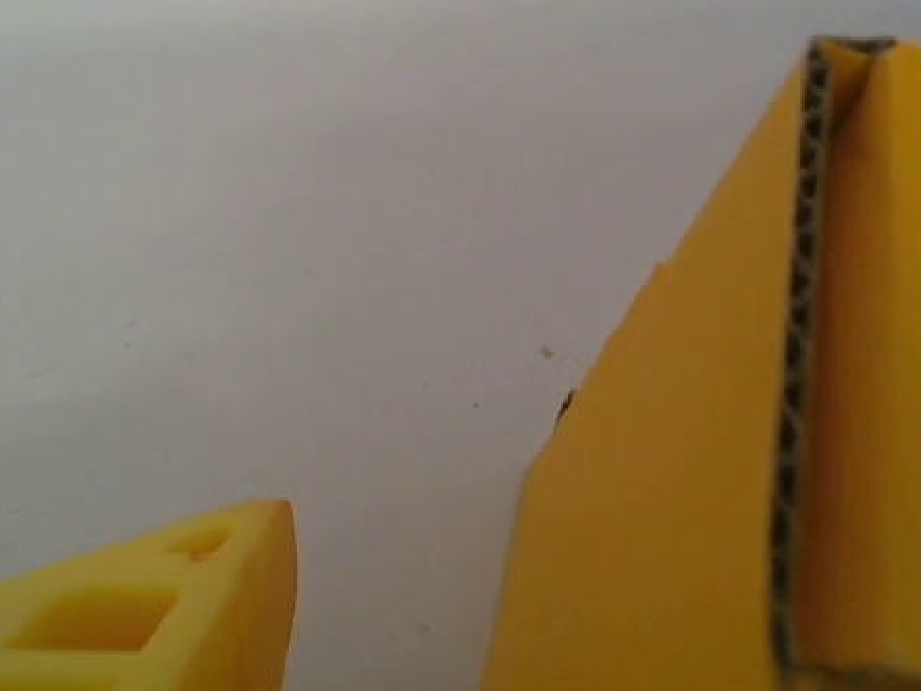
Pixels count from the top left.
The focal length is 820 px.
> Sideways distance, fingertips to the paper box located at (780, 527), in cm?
right by 1.9 cm
